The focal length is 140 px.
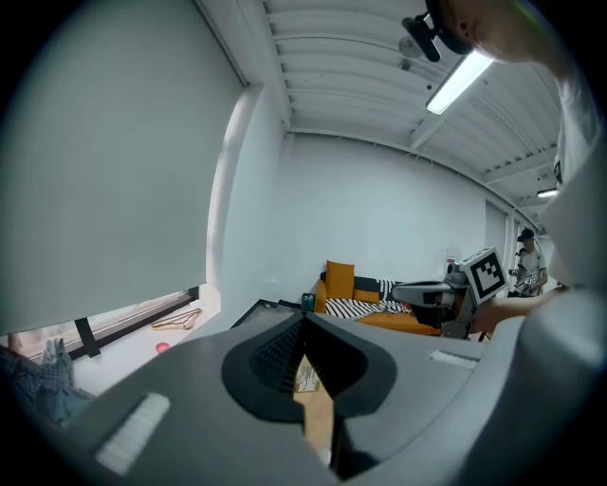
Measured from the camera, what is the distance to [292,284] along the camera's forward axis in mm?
2061

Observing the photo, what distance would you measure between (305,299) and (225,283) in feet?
3.63

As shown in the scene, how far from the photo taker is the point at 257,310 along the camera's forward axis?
184.5 cm

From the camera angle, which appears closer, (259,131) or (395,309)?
(259,131)

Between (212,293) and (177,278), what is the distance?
1.163 ft

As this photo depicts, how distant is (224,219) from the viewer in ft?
3.35

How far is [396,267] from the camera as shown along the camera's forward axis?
1920 mm

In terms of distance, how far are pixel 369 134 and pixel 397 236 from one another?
1.62m

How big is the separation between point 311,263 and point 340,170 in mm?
1444

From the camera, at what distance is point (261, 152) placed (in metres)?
1.35

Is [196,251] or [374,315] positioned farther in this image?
[374,315]

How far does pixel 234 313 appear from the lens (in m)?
1.30

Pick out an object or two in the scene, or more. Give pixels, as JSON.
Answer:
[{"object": "patterned box", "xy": [306, 377]}]

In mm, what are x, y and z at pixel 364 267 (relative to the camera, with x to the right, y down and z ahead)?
(887, 363, 1967)

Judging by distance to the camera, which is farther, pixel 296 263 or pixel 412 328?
pixel 296 263

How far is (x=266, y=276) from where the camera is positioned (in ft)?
6.81

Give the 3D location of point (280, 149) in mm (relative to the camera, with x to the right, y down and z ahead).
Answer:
(-343, -1375, 1895)

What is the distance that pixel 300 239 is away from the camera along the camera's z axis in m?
2.03
